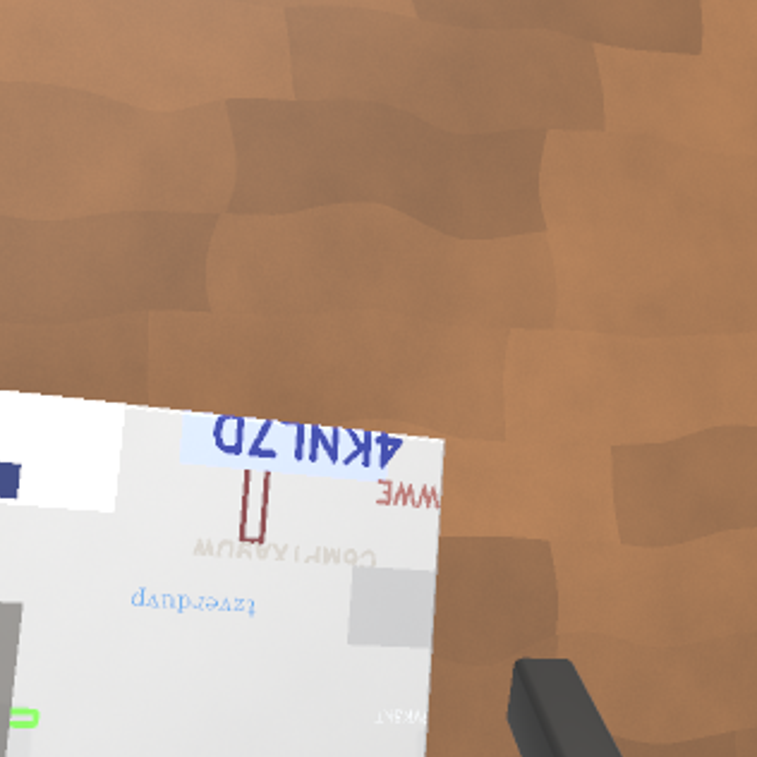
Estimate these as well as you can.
To line the hand up with the surface at x=542, y=207, how far left or right, and how far up or down? No need to be exact.
Right: 8 cm and up: 4 cm.
Horizontal alignment with the box @ x=149, y=621 requires moving which way, left or right?
Left.
Given the gripper's current pointing direction, how far ahead of the fingertips is the box @ x=149, y=621? No need to be exact.
5 cm.
